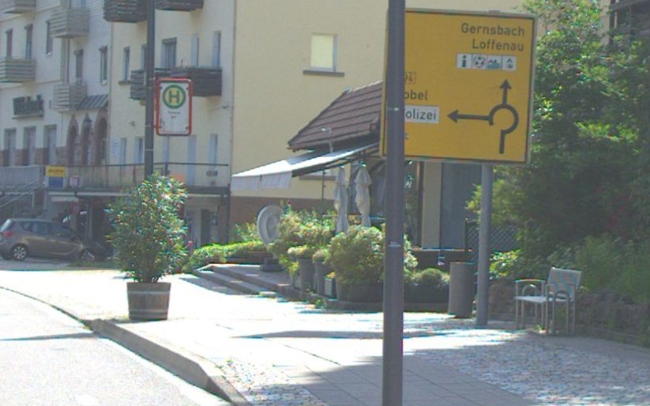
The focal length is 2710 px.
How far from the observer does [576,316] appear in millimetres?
33274

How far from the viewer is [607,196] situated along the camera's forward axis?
1555 inches

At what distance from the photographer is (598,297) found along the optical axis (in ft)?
110

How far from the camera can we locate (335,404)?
72.4 feet

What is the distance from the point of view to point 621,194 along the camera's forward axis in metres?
39.2

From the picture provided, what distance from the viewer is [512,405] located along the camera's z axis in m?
21.8

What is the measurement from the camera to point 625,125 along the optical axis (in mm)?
37542

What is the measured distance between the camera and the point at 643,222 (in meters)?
37.5

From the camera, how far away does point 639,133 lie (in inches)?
1491
